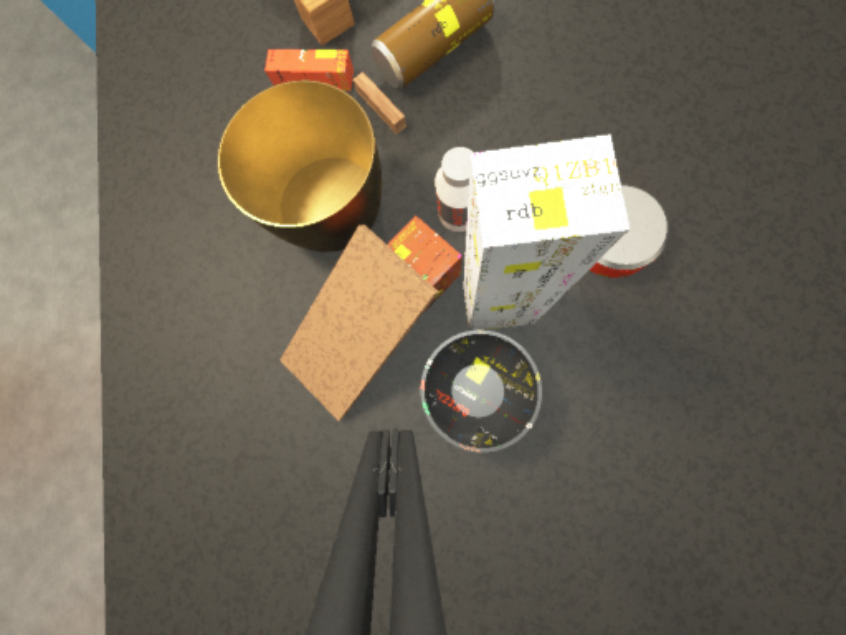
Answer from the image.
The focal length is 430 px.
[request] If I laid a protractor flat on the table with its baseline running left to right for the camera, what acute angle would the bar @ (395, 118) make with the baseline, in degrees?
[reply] 51°
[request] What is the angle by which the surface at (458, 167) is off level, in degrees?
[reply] 0°
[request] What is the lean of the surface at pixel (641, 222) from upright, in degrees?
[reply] 90°
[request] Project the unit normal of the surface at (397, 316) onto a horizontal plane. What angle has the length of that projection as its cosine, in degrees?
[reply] 58°
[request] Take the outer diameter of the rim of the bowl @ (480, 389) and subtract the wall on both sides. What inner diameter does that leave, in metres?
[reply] 0.096 metres
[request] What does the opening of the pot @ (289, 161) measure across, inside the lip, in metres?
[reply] 0.132 metres
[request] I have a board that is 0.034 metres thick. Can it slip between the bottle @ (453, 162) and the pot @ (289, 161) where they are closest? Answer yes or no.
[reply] yes
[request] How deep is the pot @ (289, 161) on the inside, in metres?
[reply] 0.099 metres
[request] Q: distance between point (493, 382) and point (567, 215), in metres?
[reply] 0.248 metres
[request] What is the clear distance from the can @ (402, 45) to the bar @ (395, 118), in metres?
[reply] 0.017 metres
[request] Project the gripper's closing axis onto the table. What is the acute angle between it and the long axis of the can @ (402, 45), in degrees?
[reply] 38°
